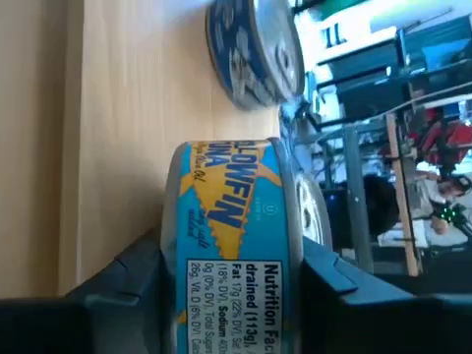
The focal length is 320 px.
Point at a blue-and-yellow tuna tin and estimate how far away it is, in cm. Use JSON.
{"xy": [231, 229], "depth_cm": 7.6}
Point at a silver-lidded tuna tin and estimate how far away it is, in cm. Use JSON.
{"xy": [254, 43], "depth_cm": 17.7}
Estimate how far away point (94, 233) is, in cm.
11.0
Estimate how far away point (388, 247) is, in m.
2.540
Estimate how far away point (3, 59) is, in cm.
13.5
